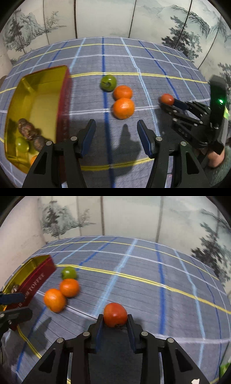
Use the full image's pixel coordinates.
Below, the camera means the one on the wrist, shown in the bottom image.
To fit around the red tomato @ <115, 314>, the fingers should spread 2.9 cm.
